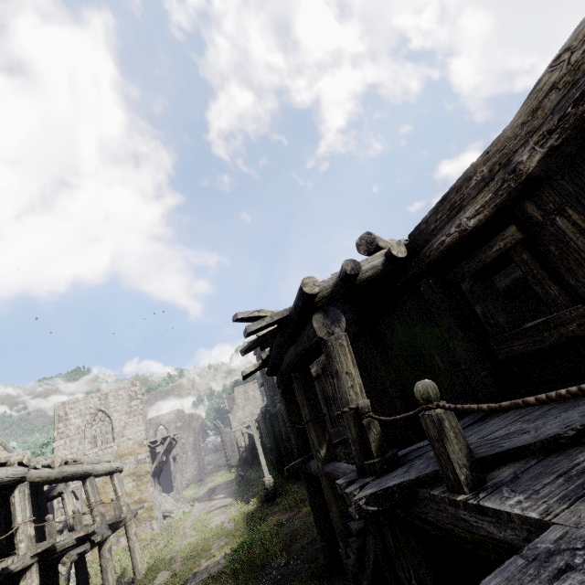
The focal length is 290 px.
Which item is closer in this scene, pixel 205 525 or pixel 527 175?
pixel 527 175

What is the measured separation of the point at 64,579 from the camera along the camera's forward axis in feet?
61.2

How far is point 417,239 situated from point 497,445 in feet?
11.8

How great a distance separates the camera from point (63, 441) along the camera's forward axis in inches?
874

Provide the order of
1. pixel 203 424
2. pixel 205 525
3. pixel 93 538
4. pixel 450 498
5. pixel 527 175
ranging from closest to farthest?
pixel 450 498 < pixel 527 175 < pixel 93 538 < pixel 205 525 < pixel 203 424

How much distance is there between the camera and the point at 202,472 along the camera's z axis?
4319 centimetres

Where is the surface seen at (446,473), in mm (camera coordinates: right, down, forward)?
(1162, 1369, 2207)

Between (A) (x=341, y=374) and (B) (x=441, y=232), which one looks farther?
(B) (x=441, y=232)

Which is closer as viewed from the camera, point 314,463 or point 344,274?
point 344,274

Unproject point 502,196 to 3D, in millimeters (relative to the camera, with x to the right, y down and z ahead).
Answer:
(2563, -1167, 3574)

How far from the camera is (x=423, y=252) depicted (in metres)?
5.11

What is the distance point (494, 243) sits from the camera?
12.5ft

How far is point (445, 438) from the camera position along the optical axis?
221 cm

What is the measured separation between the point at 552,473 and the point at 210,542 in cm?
1667

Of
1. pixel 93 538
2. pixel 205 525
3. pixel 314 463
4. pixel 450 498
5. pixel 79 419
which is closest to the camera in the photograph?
pixel 450 498

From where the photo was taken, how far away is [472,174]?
3.97m

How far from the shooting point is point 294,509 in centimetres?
1356

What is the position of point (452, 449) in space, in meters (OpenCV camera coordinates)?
(1.20, 1.17, 2.18)

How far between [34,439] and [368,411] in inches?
1430

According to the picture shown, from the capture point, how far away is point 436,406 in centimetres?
232

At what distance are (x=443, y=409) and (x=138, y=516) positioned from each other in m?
27.1

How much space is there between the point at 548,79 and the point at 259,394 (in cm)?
5214

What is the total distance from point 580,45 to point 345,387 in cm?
429
